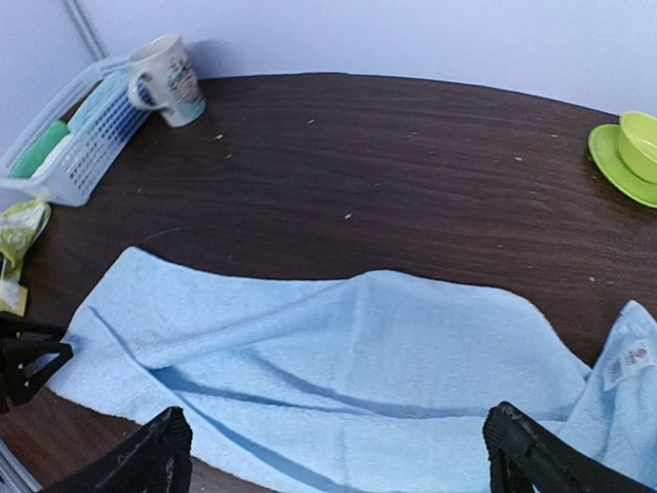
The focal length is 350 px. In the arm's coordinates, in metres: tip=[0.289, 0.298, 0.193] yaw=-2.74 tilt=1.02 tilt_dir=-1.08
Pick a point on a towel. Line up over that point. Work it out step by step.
Towel: at (359, 384)
Where the gripper would land: (372, 444)
Gap right in the image ≈ -0.009 m
Gap up in the image ≈ 0.051 m
Image right, in the arm's axes = (cos(yaw), sin(yaw)) = (cos(-2.74), sin(-2.74)) = (-0.920, -0.391)
Image up, in the arm's axes = (-sin(yaw), cos(yaw)) = (0.391, -0.920)
Move = gap right × image right + gap up × image up = -0.009 × (-0.920, -0.391) + 0.051 × (0.391, -0.920) = (0.028, -0.043) m
Goal = tip + move = (0.289, 0.298) + (0.028, -0.043) = (0.317, 0.255) m
Distance to move = √(0.028² + (-0.043)²) = 0.051 m
Lined up before moving (within 0.02 m)? 0.051 ≥ 0.02, so no
